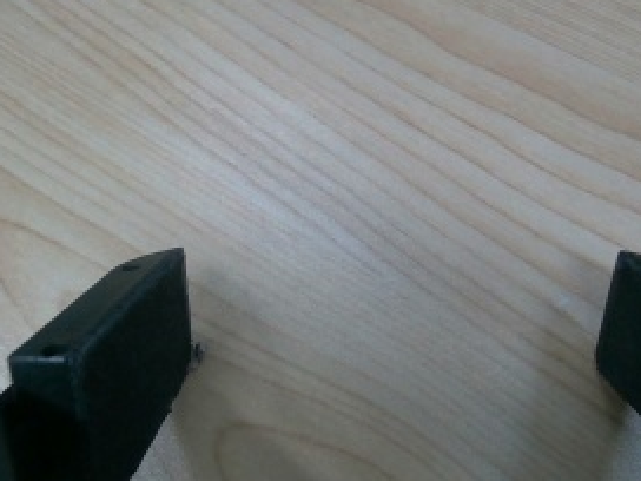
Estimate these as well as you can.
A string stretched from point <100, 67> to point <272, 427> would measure 0.108 meters.
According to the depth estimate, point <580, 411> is 0.096 meters from the camera.
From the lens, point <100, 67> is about 0.144 meters away.
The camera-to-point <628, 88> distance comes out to 0.132 meters.
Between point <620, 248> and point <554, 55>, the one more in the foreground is point <620, 248>.
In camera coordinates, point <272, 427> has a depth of 0.098 meters.
